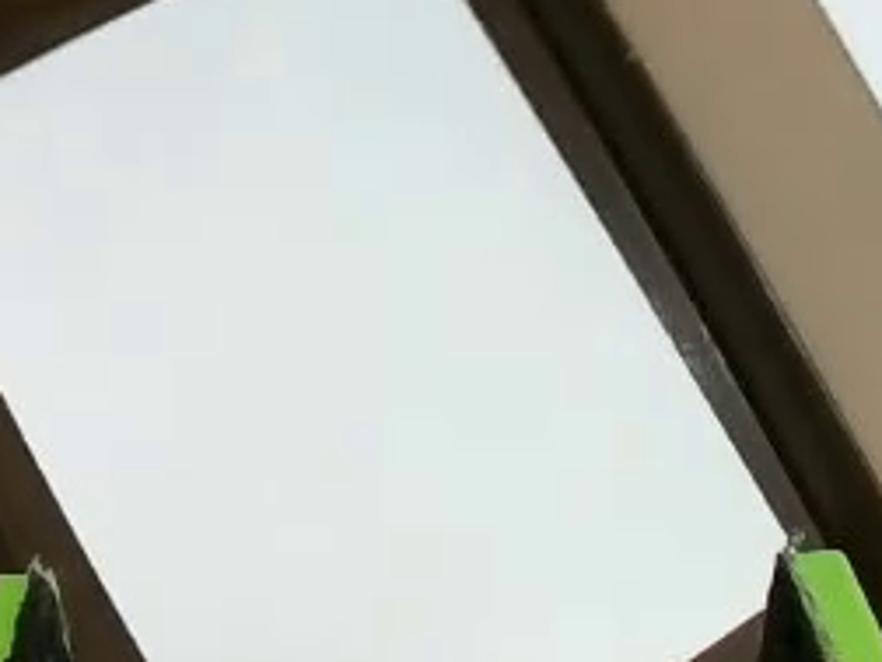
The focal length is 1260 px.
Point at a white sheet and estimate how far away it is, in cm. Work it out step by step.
Position in the image: (400, 485)
Opposite edges: (76, 530), (598, 224)
Size in pixels = sqrt((598 - 76)^2 + (530 - 224)^2) = 605 px
Actual size ≈ 21.1 cm
Distance from the camera = focal length * actual size / size in pixels = 1260 * 21.1 / 605 = 43.9 cm
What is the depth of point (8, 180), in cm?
43.0
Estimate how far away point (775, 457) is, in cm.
43.6
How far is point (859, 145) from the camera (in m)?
0.48
